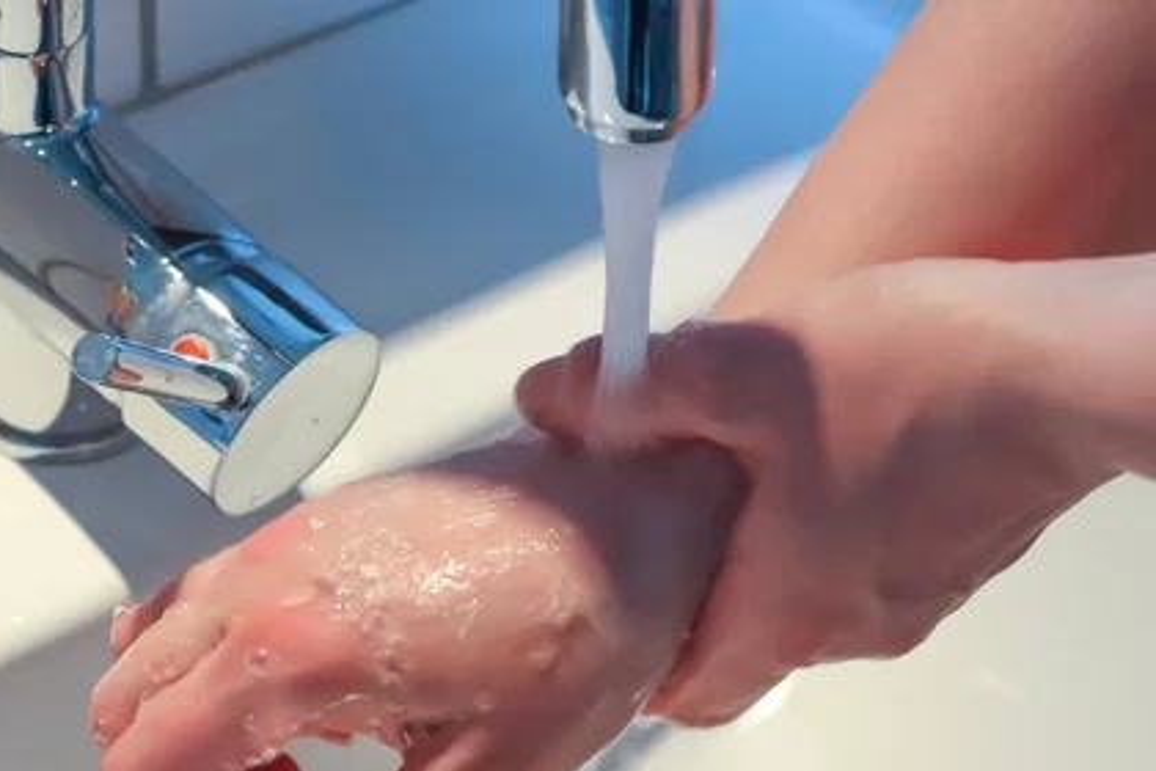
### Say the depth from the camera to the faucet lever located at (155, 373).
Approximately 28.9 in

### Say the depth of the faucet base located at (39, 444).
Approximately 32.5 in

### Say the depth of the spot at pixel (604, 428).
Approximately 28.6 in

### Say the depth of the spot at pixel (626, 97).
Approximately 24.1 in

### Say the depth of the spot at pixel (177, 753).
Approximately 27.8 in

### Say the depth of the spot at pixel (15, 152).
Approximately 30.4 in

